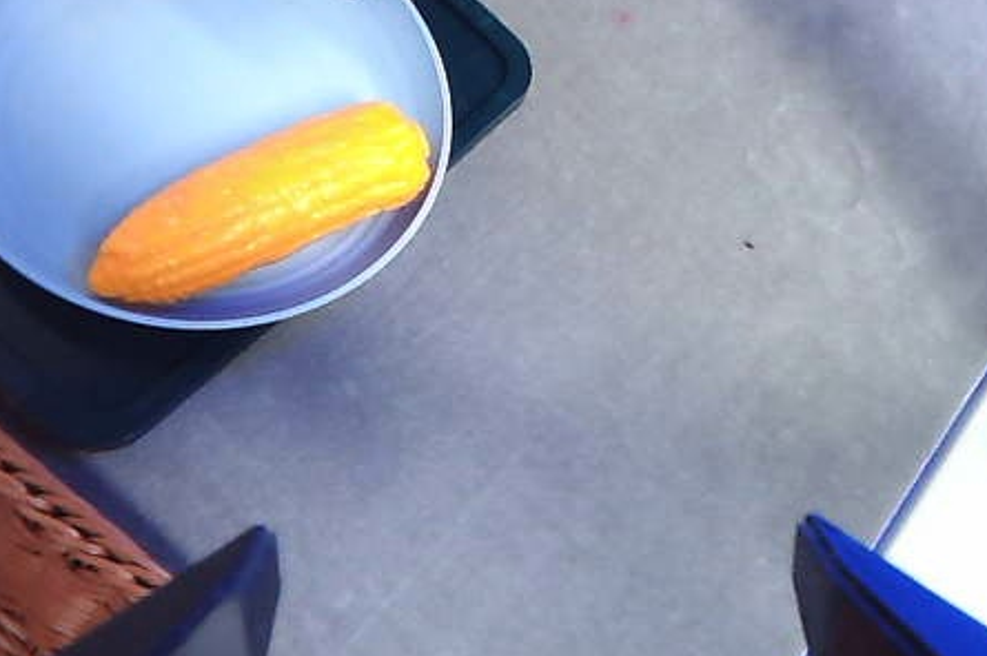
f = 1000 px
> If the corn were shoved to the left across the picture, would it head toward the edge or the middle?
the edge
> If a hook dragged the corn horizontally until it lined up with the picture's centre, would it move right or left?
right
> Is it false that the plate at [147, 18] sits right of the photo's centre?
yes
